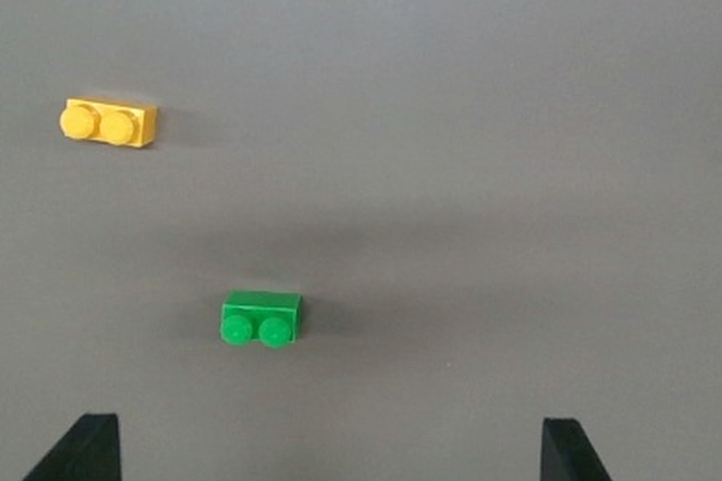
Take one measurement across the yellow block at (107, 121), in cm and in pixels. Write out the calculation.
True size ≈ 7.0 cm
Edges: (62, 116), (153, 127)
Size in the image = √((153 − 62)² + (127 − 116)²) = 92 px
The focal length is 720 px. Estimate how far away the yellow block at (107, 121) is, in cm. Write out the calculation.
Depth = focal length × true size ÷ size in the image = 720 × 7.0 ÷ 92 = 54.8 cm
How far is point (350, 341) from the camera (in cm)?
65.2
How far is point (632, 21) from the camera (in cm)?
60.7
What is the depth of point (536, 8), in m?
0.604
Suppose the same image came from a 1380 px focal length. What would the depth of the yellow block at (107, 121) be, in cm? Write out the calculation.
Depth = focal length × true size ÷ size in the image = 1380 × 7.0 ÷ 92 = 105.0 cm
